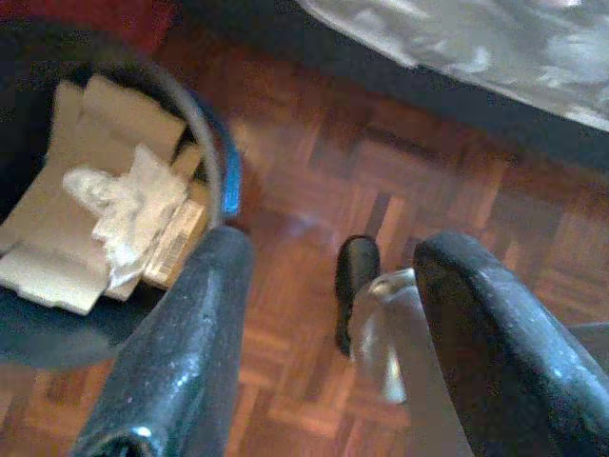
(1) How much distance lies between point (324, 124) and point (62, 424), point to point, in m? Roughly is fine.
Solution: approximately 0.68 meters
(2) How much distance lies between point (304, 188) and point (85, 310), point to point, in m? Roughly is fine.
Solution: approximately 0.37 meters
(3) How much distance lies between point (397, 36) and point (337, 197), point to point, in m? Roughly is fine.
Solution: approximately 0.30 meters
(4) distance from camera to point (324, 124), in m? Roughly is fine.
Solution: approximately 0.64 meters
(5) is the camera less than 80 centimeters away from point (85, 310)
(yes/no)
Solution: yes
